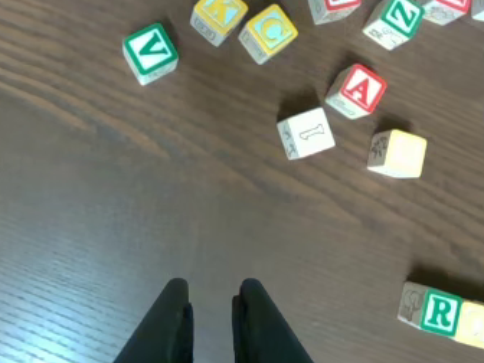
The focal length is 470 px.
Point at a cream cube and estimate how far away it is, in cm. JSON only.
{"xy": [399, 147], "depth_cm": 35.1}
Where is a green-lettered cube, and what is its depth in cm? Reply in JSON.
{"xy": [150, 52], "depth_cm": 33.1}
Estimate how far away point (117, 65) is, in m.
0.36
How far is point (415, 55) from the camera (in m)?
0.40
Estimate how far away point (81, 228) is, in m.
0.34
